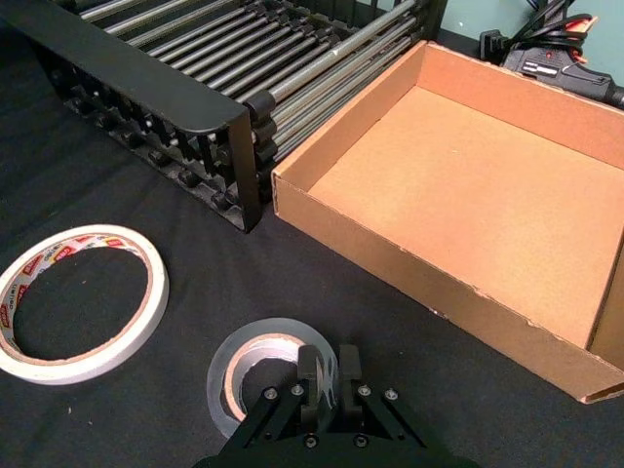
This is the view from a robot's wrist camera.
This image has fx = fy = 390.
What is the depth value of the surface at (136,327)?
Roughly 7.7 in
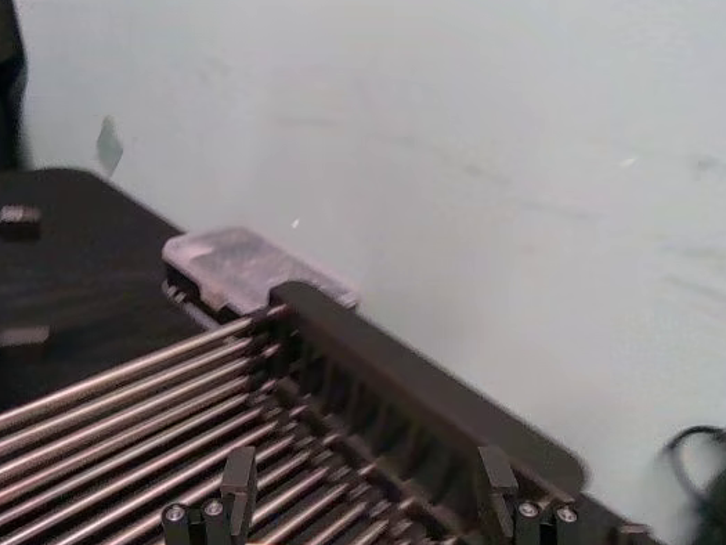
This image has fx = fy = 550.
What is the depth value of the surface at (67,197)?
Roughly 25.6 in
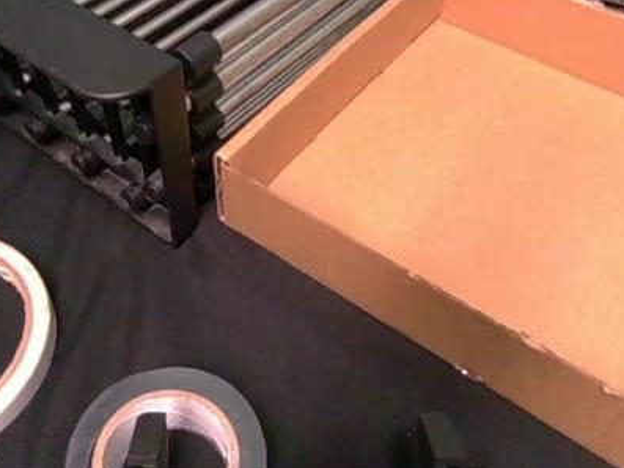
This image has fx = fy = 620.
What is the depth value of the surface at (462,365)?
Roughly 8.9 in
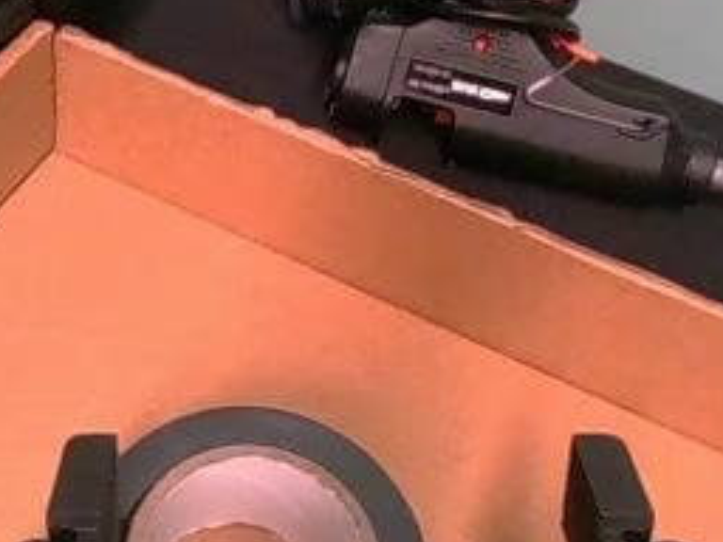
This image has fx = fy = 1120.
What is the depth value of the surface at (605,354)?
Roughly 9.8 in
